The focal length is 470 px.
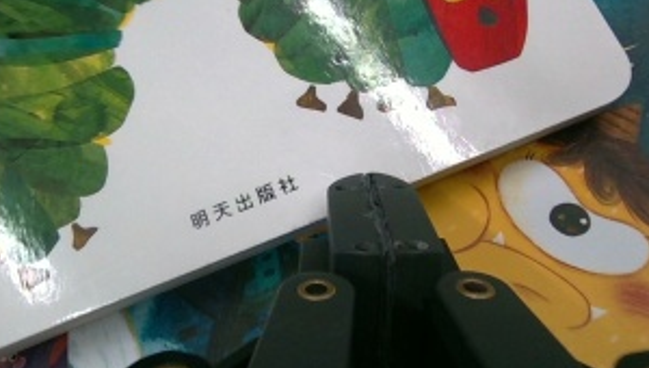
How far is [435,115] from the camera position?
97 mm

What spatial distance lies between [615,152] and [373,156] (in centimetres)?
6.2

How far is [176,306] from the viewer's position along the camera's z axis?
114mm

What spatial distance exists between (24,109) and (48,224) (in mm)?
27

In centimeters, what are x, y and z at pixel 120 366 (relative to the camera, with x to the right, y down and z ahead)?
(-4.8, 4.3, 11.0)

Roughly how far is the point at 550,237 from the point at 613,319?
0.020m

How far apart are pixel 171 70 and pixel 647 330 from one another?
0.363 feet

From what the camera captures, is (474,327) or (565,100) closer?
(474,327)

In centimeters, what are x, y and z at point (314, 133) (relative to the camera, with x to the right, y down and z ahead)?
(-0.2, -1.1, 9.8)

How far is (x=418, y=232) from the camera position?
0.076m

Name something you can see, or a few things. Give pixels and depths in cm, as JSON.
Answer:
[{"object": "orange-faced cover", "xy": [563, 241], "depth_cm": 10.4}, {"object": "green caterpillar", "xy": [85, 107], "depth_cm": 10.0}]

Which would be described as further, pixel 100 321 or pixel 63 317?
pixel 100 321

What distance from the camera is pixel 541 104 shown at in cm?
9.7

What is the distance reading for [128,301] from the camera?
9.1 centimetres

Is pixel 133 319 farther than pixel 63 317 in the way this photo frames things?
Yes

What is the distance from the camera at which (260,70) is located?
101 mm

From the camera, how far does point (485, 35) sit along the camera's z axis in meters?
0.101

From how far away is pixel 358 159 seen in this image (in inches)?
3.78
